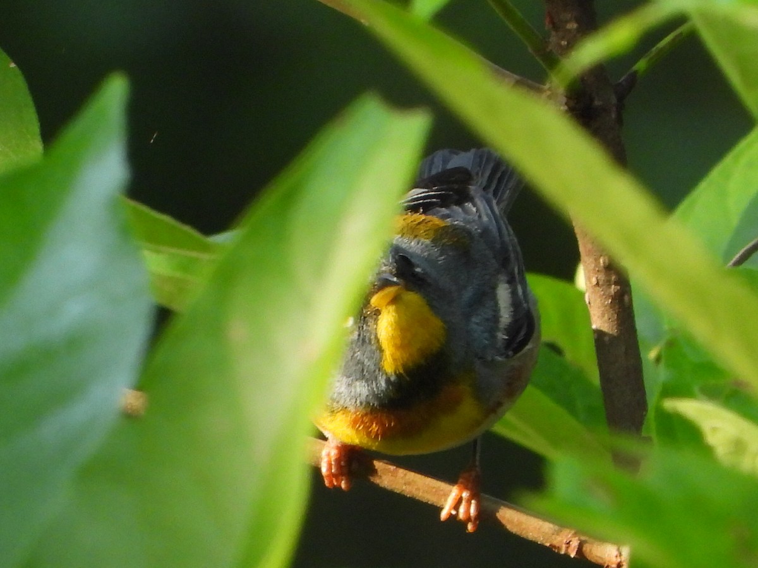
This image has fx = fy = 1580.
the perched bird at (439, 328) distance to camera = 0.316 m
